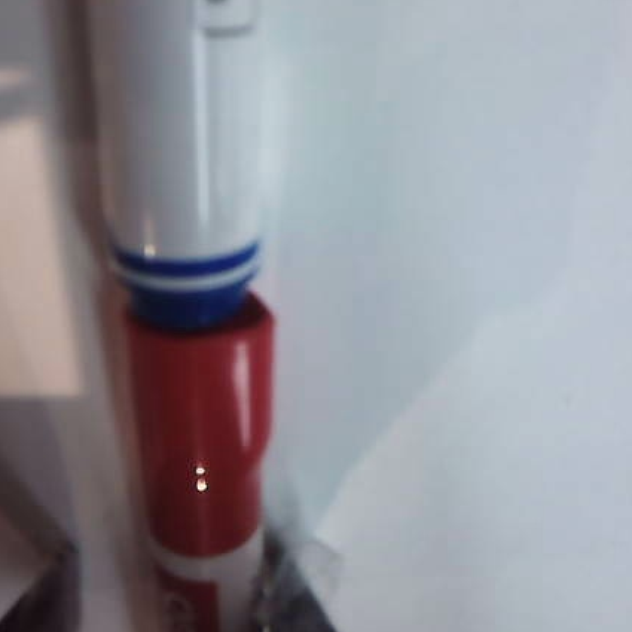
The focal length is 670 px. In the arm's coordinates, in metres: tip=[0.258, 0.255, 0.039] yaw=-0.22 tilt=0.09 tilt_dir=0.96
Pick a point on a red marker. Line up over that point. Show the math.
Red marker: at (200, 442)
Where the gripper would land: (178, 552)
Gap right in the picture ≈ 0.004 m
Gap up in the picture ≈ 0.028 m
Picture right, in the arm's axes = (cos(yaw), sin(yaw)) = (cos(-0.22), sin(-0.22)) = (0.976, -0.218)
Picture up, in the arm's axes = (-sin(yaw), cos(yaw)) = (0.218, 0.976)
Move = gap right × picture right + gap up × picture up = 0.004 × (0.976, -0.218) + 0.028 × (0.218, 0.976) = (0.010, 0.026) m
Target = tip + move = (0.258, 0.255) + (0.010, 0.026) = (0.268, 0.281) m
Length of the move = √(0.010² + 0.026²) = 0.028 m
Already lined up (within 0.02 m)? 0.028 ≥ 0.02, so no
